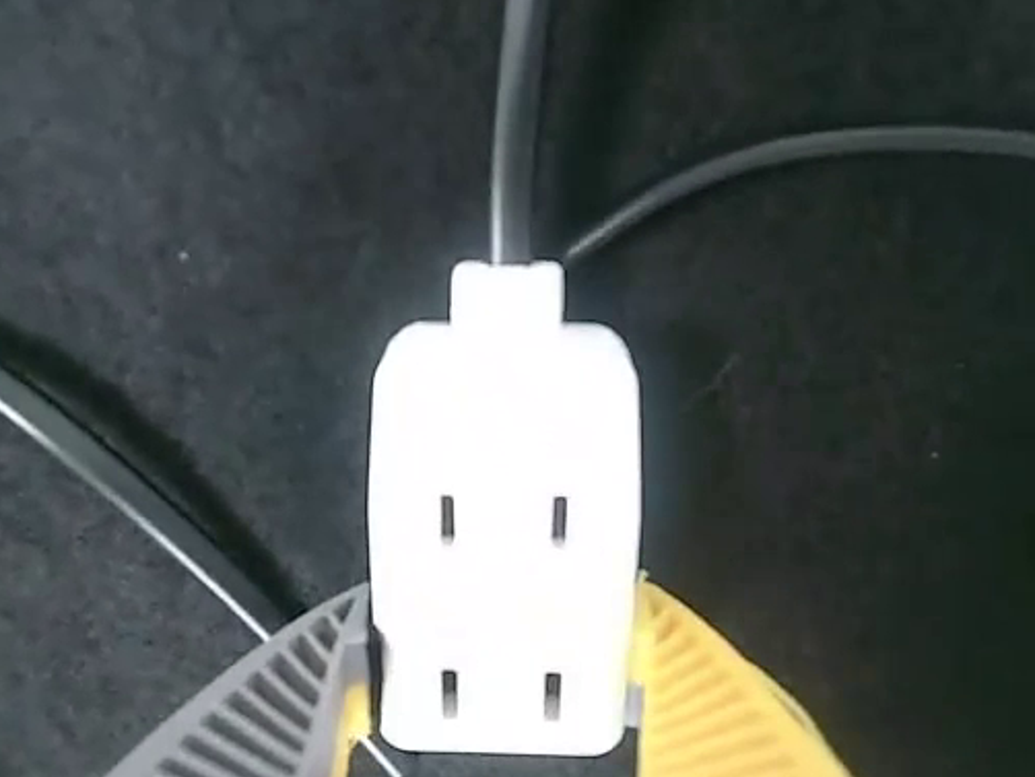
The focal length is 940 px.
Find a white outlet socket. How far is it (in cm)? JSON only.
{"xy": [506, 538], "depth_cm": 9.8}
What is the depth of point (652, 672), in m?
0.103
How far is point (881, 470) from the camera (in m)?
0.116
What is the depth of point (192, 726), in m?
0.096
